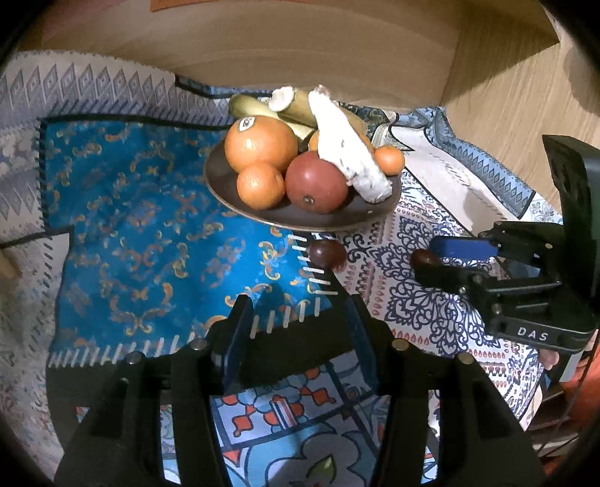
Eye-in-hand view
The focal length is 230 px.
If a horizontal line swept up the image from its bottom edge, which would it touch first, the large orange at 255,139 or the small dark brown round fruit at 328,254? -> The small dark brown round fruit
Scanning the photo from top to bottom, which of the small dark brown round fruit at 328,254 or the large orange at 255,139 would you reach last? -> The small dark brown round fruit
